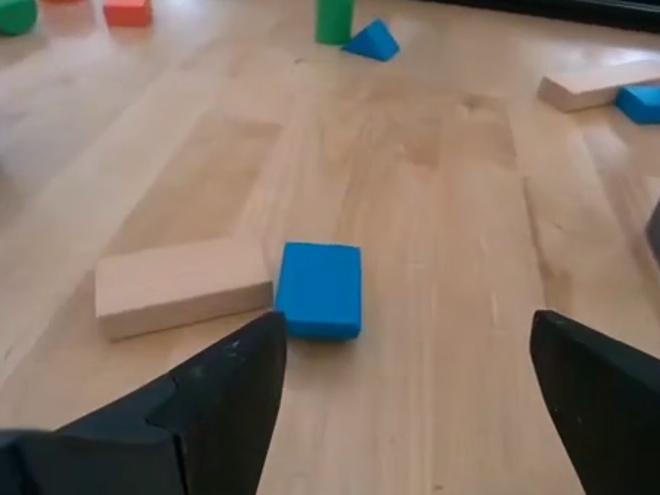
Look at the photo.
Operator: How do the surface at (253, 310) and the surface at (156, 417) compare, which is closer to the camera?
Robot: the surface at (156, 417)
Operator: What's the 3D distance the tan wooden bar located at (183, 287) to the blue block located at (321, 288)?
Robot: 5.0 cm
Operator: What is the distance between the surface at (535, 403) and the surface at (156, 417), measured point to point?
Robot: 13.9 cm
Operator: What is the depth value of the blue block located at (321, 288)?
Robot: 16.6 cm
